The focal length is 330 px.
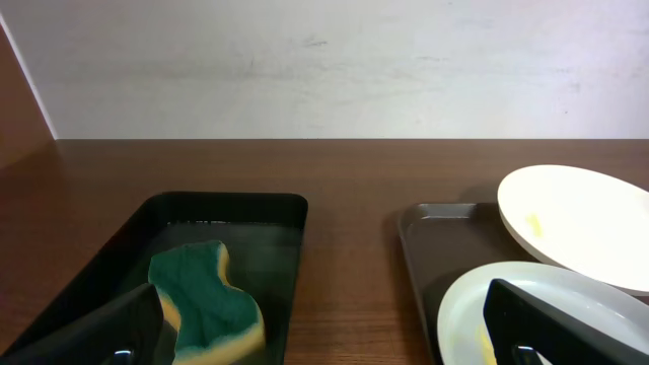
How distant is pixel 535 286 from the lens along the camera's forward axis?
0.296 meters

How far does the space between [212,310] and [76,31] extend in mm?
566

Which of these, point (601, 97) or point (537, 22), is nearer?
point (537, 22)

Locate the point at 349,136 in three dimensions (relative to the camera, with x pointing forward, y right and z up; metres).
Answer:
(0.622, 0.045, 0.089)

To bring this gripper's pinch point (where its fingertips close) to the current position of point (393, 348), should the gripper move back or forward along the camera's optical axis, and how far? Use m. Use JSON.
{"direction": "forward", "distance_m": 0.166}

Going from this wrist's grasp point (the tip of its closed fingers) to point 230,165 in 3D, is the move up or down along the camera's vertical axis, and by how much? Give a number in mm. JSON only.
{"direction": "up", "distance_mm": 63}

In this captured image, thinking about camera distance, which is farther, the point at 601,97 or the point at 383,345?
the point at 601,97

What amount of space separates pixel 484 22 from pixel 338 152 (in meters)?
0.309

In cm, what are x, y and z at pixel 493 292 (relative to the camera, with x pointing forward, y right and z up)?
(9.2, 4.7, -3.0)

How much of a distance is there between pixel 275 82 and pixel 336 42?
0.125 meters

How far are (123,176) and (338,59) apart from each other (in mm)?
395

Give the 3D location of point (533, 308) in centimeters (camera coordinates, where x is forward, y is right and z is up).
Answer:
(7.5, 4.8, -2.9)

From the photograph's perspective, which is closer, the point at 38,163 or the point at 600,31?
the point at 600,31

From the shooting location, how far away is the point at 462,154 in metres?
0.558

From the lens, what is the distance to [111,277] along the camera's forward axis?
0.299 m

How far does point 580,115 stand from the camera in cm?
58.0

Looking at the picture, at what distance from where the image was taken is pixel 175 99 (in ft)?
1.974

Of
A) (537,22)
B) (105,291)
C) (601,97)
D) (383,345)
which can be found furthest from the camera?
(601,97)

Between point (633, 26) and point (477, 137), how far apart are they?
0.270 m

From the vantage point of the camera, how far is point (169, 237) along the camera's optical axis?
14.92 inches

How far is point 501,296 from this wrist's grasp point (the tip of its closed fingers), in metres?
0.049

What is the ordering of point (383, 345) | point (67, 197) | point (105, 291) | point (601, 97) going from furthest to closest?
point (601, 97) > point (67, 197) > point (105, 291) > point (383, 345)

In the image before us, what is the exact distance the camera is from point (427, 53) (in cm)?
54.2

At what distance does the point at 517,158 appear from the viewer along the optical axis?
54.3cm

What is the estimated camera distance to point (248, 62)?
56.2 cm

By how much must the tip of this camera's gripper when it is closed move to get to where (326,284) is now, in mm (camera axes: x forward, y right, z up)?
(225, 2, -64)

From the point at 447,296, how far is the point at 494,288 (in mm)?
207
